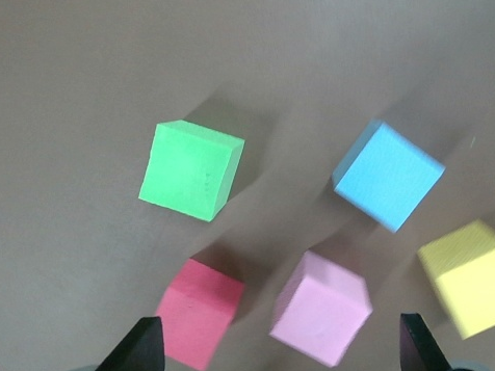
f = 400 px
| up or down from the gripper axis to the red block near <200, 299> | down |
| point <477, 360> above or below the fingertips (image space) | below |
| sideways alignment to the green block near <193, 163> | left 7.4 cm |
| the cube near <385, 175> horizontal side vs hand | right |
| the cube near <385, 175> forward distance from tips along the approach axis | 14.4 cm |
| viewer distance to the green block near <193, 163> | 30.3 cm |
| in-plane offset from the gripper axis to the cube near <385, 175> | right 7.0 cm and up 4.4 cm |
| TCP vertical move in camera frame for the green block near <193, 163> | up |
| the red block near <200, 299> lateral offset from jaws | left 7.7 cm |
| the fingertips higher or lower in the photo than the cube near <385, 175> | lower |
